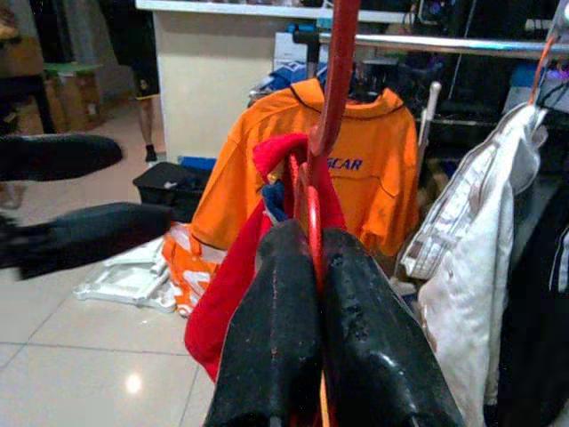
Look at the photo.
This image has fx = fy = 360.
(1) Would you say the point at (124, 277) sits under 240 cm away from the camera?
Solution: Yes.
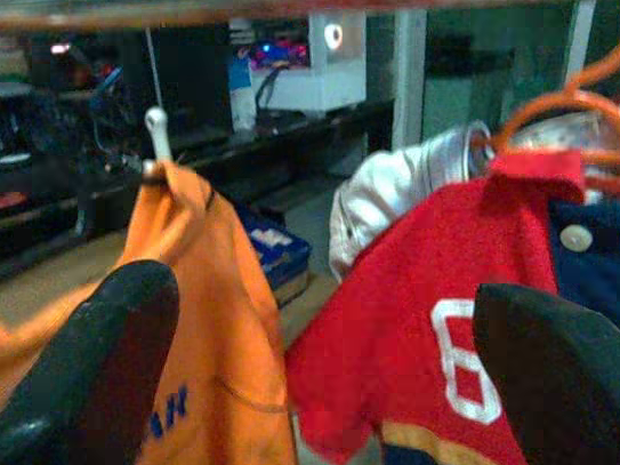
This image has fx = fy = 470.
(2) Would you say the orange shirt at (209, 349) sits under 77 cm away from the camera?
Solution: Yes.
